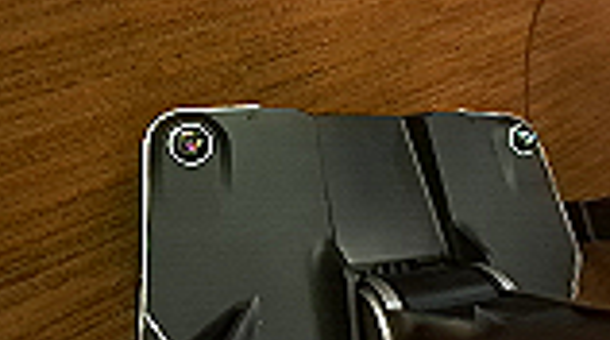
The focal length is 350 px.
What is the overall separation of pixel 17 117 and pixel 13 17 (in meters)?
0.204

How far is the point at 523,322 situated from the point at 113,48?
81.2 centimetres

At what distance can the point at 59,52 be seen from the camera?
69.5cm

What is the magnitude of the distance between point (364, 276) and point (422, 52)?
731mm

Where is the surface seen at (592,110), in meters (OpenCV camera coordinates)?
(0.873, -0.182, 1.048)

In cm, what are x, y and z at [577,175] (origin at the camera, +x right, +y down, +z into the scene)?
(76.9, 1.6, 97.9)

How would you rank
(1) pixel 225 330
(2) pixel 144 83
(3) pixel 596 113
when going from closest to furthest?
(1) pixel 225 330 < (2) pixel 144 83 < (3) pixel 596 113

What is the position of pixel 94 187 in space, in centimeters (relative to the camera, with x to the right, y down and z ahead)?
(-40.4, 3.3, 67.6)

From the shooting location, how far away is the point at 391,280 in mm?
404

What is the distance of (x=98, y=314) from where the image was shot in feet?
2.108

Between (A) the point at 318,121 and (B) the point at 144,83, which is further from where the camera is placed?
(B) the point at 144,83

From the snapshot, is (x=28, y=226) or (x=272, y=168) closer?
(x=272, y=168)

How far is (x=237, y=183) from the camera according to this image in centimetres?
45.5

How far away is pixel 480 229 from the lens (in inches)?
21.02

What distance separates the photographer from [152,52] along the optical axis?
741mm

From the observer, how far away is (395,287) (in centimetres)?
39.0

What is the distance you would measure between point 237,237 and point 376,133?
0.956 feet

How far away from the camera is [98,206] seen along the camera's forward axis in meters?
0.671

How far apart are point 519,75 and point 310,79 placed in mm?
635

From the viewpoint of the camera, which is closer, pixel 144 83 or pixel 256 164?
pixel 256 164

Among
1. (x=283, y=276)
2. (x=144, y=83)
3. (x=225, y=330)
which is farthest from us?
(x=144, y=83)

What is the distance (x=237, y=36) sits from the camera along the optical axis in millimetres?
796

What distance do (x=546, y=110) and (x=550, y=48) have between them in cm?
21.3
